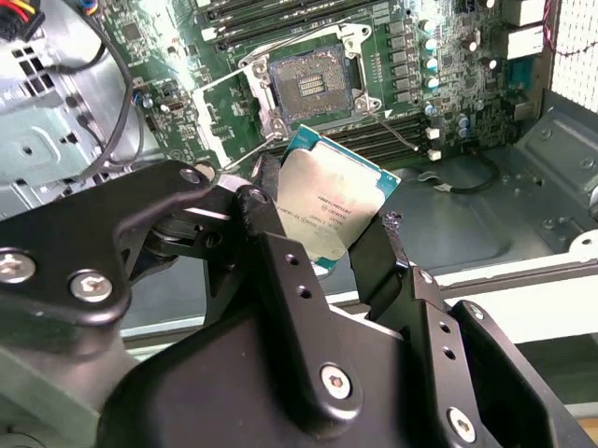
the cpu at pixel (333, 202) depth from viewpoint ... 14.5 cm
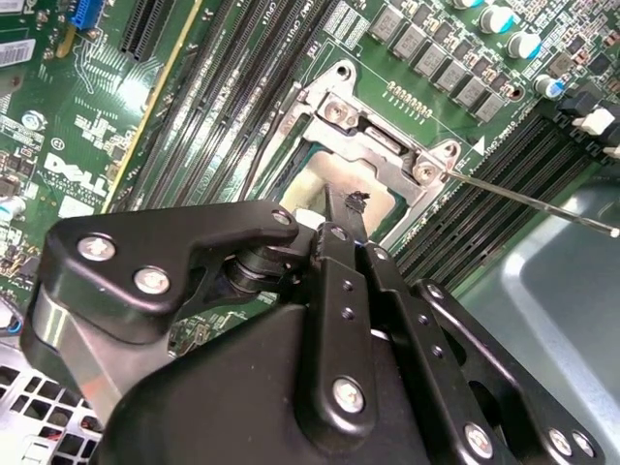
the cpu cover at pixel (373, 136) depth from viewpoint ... 15.2 cm
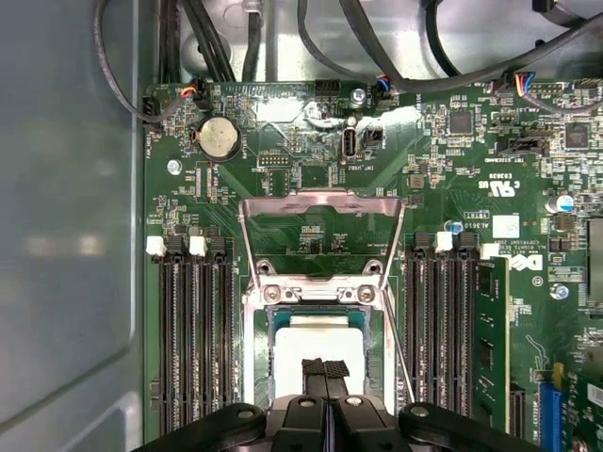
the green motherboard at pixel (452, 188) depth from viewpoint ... 18.8 cm
